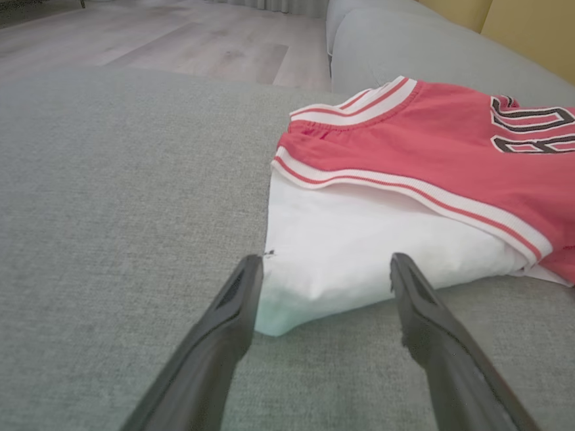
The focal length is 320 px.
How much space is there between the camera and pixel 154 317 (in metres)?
0.133

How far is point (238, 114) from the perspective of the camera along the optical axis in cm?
28.3

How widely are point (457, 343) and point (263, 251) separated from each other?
0.105 metres

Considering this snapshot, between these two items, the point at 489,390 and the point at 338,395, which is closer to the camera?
the point at 489,390

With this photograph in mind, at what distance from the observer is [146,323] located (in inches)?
5.17

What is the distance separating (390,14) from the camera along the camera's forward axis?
3.713 ft

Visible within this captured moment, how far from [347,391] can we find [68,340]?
107 millimetres

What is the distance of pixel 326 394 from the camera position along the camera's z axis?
0.111m

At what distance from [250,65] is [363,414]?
182.8 cm

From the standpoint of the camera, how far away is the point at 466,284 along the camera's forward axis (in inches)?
5.81

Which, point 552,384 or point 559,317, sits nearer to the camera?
point 552,384

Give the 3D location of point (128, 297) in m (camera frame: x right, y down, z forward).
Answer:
(-0.066, 0.034, 0.140)

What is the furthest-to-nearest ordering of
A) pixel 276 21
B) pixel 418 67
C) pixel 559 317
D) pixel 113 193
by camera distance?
pixel 276 21 → pixel 418 67 → pixel 113 193 → pixel 559 317

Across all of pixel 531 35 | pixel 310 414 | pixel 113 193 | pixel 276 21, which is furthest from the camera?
pixel 276 21

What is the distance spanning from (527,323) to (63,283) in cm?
20.6

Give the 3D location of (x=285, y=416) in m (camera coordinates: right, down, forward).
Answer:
(-0.001, 0.070, 0.106)

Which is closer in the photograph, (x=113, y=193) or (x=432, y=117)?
(x=113, y=193)

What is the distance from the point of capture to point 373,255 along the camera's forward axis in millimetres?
140

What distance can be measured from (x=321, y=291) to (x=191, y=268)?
6.2cm

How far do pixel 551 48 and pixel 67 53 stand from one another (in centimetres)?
191.4

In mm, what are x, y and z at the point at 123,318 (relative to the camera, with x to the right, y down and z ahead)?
(-65, 42, 133)

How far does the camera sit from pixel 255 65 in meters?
1.728

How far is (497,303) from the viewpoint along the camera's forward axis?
0.139m
